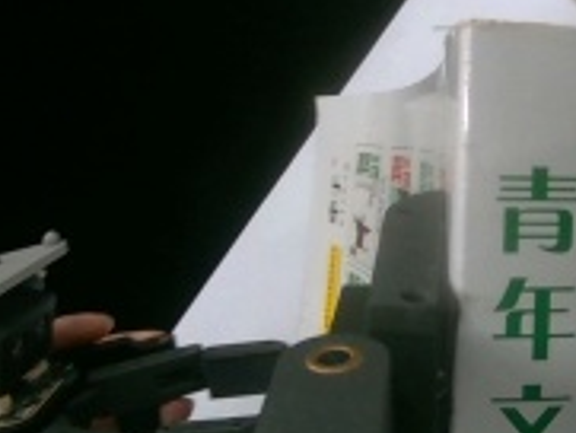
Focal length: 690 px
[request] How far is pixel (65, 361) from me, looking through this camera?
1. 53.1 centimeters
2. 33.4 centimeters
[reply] 2
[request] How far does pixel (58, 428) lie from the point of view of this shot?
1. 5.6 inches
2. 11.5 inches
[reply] 2
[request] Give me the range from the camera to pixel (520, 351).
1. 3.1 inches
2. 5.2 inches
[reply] 1
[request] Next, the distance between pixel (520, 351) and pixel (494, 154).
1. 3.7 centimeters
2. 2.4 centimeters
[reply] 2
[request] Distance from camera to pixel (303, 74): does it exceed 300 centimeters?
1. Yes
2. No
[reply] 2
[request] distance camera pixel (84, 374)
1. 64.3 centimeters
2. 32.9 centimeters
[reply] 2
